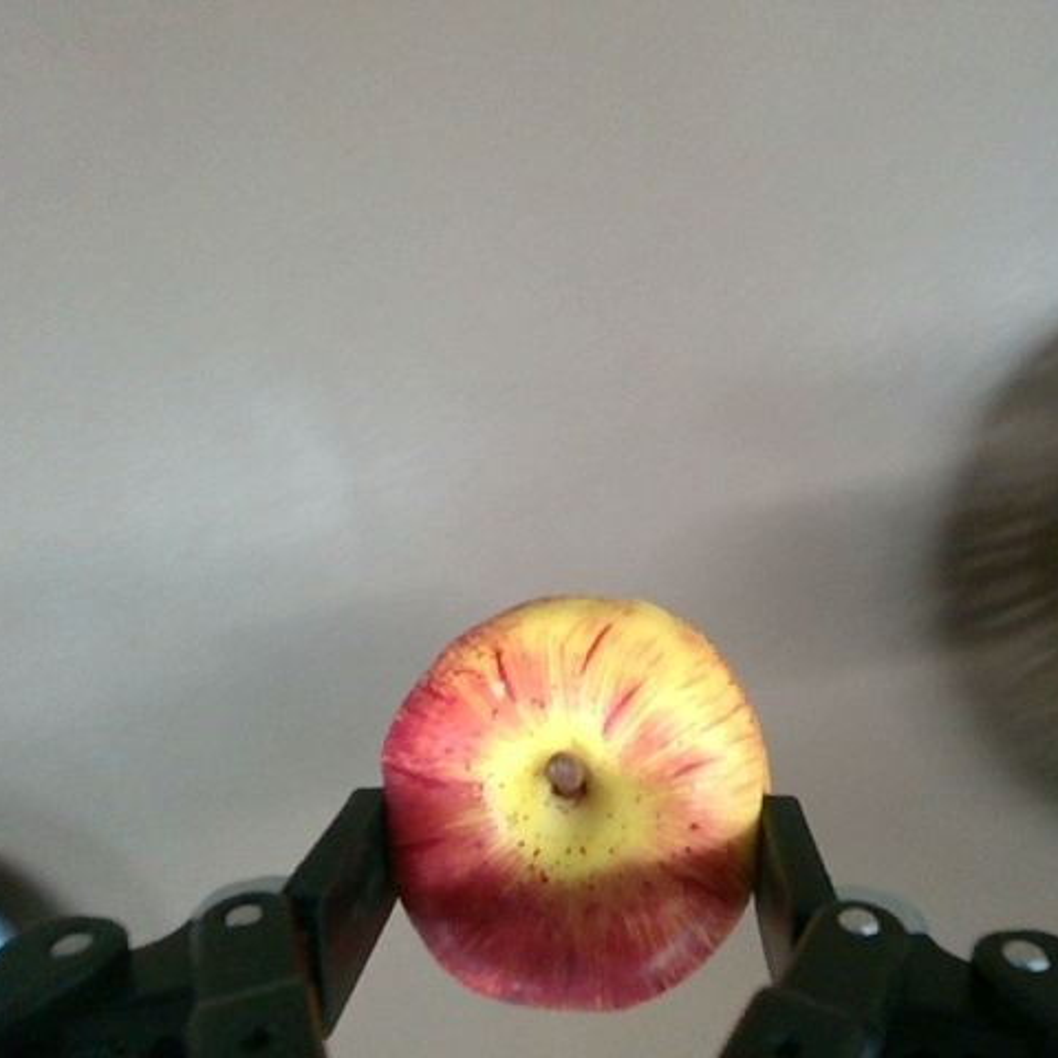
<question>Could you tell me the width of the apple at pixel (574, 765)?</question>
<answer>6.3 centimetres.</answer>
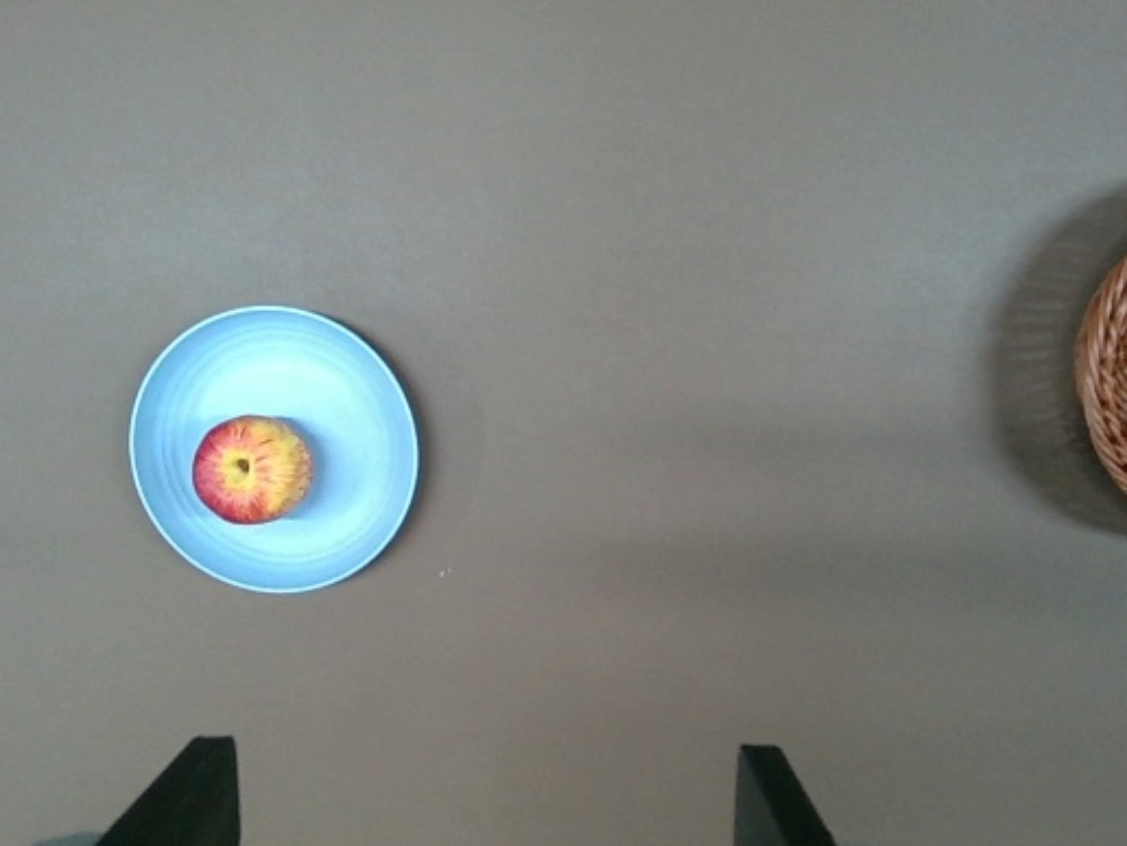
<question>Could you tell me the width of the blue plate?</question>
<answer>20.0 centimetres.</answer>
